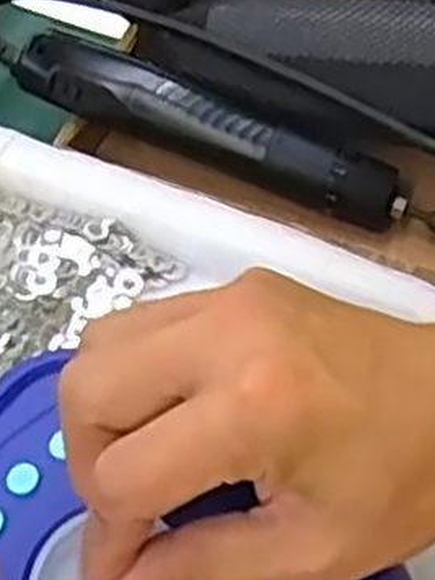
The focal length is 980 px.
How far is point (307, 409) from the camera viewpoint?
273 millimetres

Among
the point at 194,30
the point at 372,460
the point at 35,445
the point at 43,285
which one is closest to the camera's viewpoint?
the point at 372,460

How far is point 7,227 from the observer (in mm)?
459

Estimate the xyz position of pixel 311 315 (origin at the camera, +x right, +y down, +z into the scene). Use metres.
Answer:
(0.029, 0.007, 0.301)

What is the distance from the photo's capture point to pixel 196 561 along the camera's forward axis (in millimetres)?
302

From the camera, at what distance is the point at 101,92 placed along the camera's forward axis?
48.0 centimetres

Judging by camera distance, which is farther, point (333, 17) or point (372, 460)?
point (333, 17)

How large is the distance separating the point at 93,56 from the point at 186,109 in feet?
0.18

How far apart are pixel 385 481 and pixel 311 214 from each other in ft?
0.72

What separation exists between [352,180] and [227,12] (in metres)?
0.12

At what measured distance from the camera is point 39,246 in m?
0.45

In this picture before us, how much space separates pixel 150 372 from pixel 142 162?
235 mm

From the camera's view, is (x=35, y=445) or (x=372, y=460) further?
(x=35, y=445)

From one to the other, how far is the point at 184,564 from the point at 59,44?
0.922 feet

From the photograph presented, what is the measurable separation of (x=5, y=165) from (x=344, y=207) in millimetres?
163

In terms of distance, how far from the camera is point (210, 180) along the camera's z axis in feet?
1.65

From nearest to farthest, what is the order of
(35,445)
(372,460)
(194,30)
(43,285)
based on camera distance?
(372,460)
(35,445)
(43,285)
(194,30)

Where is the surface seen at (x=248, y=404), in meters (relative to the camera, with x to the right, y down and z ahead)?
(0.008, 0.030, 0.270)

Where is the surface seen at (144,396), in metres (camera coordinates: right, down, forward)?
(-0.022, 0.031, 0.297)

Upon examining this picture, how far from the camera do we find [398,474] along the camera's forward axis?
0.29m

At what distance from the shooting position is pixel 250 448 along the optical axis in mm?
271

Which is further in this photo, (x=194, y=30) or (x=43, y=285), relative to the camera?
(x=194, y=30)

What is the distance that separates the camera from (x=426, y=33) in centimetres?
49.5
